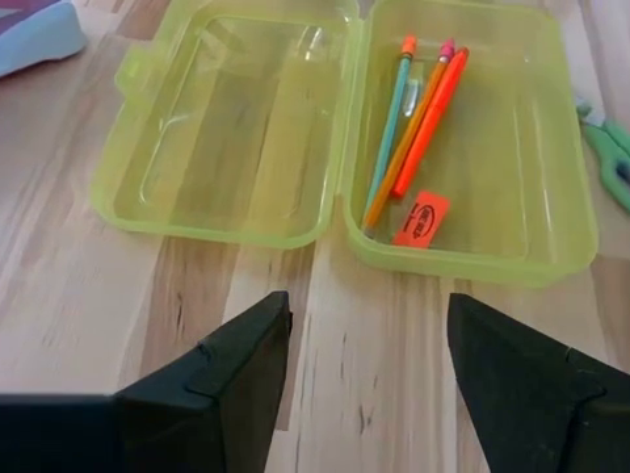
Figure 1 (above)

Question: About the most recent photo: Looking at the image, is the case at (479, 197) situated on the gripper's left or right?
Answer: Right.

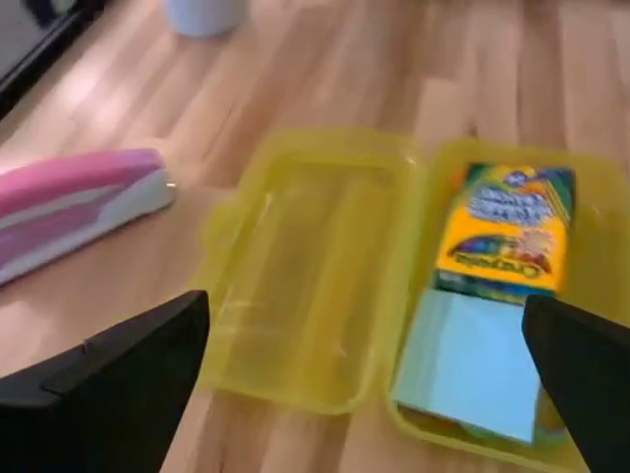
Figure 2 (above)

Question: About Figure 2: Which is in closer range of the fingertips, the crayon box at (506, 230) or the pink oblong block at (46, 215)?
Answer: The crayon box.

